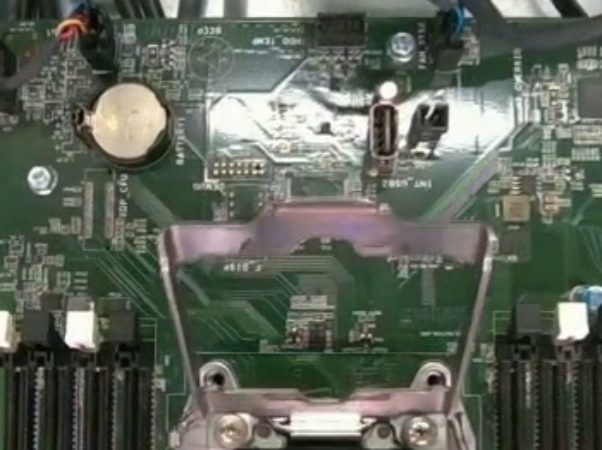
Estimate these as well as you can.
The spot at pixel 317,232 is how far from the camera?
17.8 centimeters

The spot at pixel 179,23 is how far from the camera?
18.9 centimeters

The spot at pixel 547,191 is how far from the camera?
17.8 centimeters

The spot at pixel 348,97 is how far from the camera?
18.4 centimeters

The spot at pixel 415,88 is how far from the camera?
18.4 centimeters

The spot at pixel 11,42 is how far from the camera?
18.9 centimeters

